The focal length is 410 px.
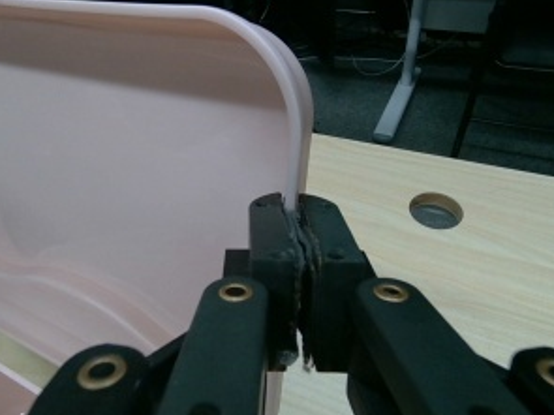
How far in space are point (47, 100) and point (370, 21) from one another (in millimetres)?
2106

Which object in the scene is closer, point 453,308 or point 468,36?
point 453,308

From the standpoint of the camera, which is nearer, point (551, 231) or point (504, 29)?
point (551, 231)

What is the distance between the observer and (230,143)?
0.453 feet

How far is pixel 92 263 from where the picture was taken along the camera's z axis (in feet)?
0.654

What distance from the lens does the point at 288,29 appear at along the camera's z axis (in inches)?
78.33

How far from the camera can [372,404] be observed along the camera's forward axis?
2.78 inches

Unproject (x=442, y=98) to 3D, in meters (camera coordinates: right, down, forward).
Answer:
(0.653, -0.433, 1.648)

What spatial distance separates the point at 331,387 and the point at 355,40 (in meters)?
2.022

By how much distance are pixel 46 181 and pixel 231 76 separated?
0.398 feet

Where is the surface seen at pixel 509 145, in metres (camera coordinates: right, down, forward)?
(0.793, -0.212, 1.431)

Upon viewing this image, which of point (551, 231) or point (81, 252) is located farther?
point (551, 231)

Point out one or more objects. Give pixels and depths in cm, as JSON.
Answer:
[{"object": "pale pink plastic lid", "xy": [91, 166], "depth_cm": 17.6}]

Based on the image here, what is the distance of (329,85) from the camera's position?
1781 millimetres

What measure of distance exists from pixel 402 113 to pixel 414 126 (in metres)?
0.066

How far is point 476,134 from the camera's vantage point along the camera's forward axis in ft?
4.871

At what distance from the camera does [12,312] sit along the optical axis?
0.677 feet

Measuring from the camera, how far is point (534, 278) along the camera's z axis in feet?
1.152
